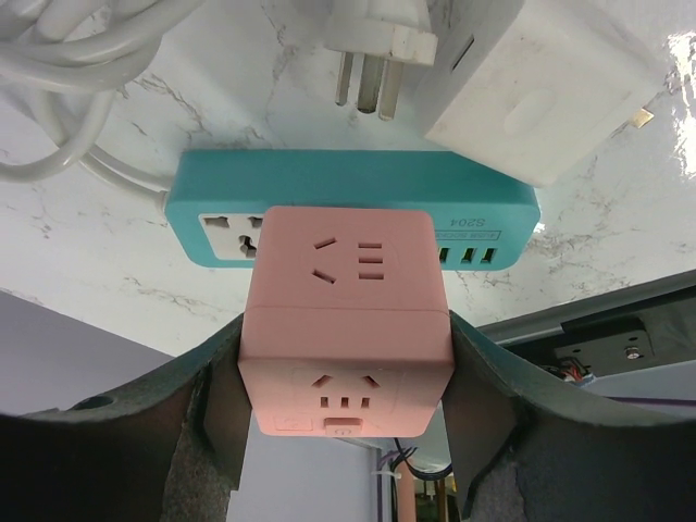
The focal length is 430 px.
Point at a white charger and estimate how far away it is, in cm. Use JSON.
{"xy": [535, 81], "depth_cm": 12.5}
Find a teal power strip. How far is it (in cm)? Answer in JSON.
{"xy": [484, 212], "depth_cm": 17.4}
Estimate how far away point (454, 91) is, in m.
0.13
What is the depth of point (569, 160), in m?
0.15
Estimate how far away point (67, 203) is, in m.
0.22
